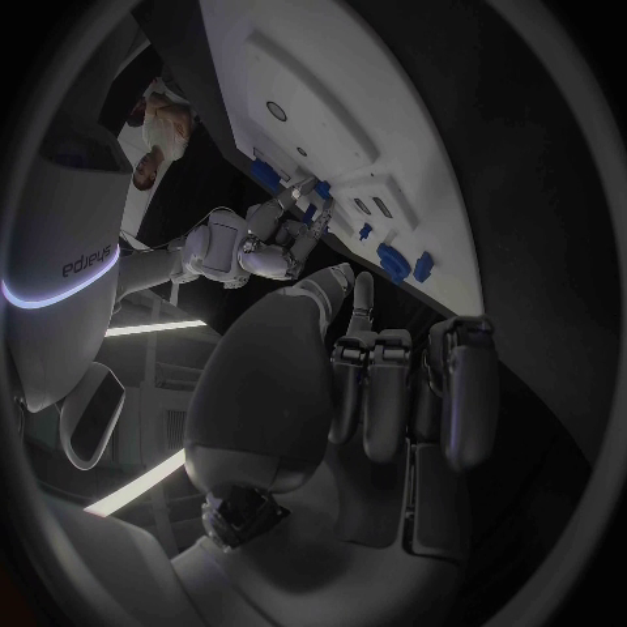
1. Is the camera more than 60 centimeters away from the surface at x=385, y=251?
No
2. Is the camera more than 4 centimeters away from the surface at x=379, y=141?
Yes
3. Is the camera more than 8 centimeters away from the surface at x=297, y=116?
Yes
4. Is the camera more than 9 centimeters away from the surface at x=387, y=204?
Yes
